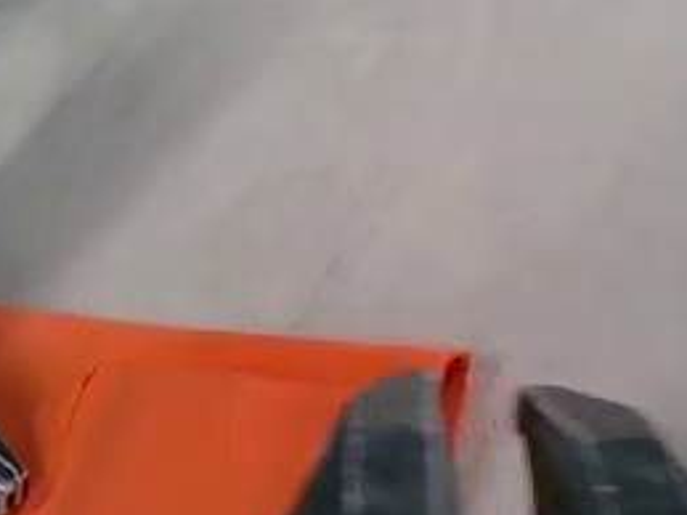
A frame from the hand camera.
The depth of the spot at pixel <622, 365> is 4.8 inches.
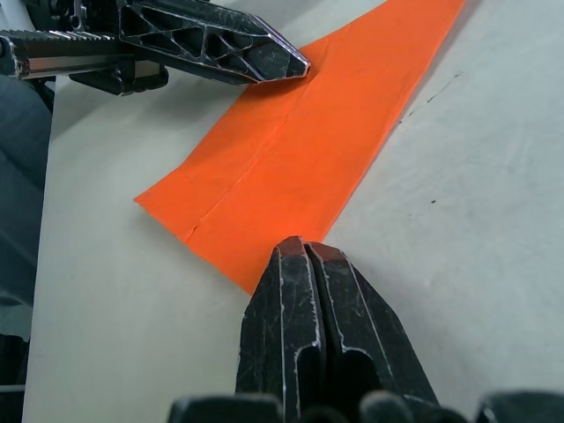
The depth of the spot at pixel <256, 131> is 5.2 inches.
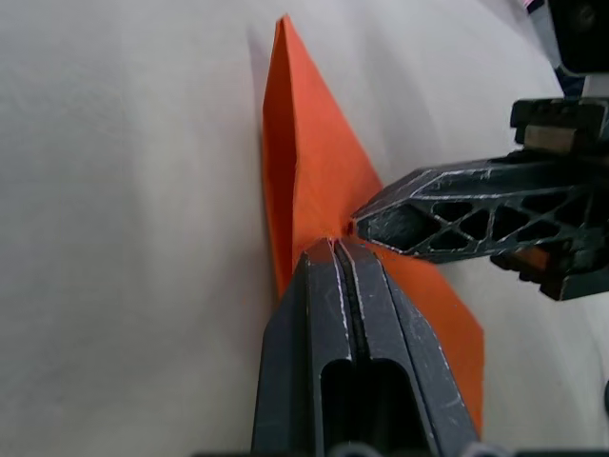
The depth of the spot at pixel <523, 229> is 4.5 inches.
